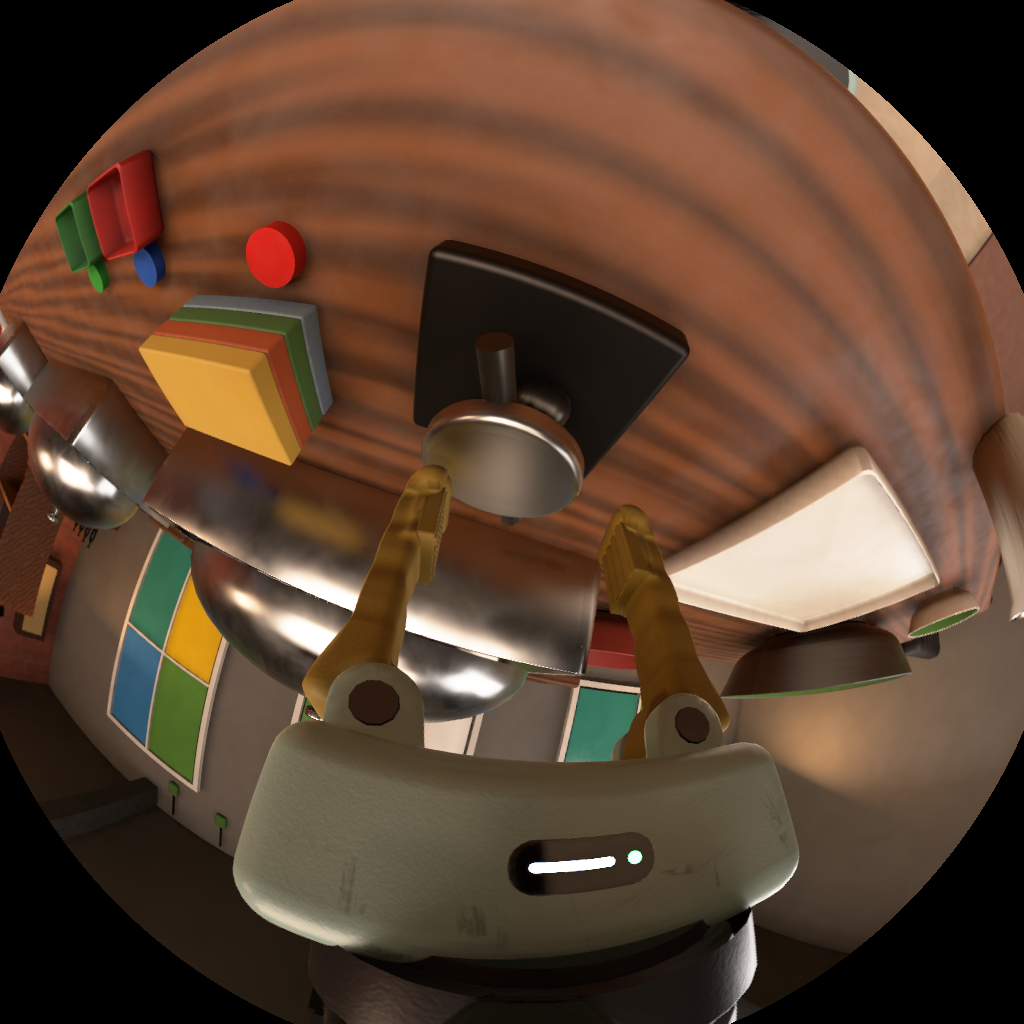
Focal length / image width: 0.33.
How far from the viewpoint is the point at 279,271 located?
11.8cm

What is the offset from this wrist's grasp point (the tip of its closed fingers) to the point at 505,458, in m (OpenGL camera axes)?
(-0.009, 0.022, 0.013)

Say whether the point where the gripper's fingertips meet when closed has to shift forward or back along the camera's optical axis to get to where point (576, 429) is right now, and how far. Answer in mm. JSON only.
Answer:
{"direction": "forward", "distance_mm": 42}

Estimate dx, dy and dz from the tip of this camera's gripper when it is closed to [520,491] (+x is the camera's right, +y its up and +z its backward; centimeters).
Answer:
(-0.4, 1.1, -0.4)

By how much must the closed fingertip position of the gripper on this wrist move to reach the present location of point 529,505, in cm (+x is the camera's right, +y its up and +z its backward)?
(0.1, 0.5, -1.2)

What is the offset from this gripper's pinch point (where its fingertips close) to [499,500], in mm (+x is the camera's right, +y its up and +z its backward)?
(-13, 8, -14)

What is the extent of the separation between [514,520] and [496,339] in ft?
0.346

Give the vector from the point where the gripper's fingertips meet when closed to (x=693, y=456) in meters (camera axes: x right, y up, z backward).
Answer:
(0.112, 0.039, -0.061)

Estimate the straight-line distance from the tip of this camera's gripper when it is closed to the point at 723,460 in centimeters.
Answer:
14.9

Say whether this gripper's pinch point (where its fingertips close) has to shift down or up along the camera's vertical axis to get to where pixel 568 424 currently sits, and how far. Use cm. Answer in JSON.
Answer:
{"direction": "up", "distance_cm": 5.0}

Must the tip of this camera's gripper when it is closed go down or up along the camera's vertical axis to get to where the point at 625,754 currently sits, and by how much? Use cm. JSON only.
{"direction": "down", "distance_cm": 5.5}

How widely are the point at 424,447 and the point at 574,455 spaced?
58mm

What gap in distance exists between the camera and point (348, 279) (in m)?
0.134

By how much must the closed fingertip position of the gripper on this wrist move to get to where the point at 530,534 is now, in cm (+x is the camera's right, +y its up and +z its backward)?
(1.2, -2.1, -21.4)

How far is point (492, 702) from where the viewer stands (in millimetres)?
366

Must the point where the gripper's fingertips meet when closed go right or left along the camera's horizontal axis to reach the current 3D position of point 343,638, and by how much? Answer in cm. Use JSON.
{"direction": "left", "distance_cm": 4.2}

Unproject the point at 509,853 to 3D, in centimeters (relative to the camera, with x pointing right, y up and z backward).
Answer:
(0.0, -4.0, -2.4)

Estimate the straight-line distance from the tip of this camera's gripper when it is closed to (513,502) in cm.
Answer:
1.6

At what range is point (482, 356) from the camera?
9.3 cm

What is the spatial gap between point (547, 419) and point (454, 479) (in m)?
0.052
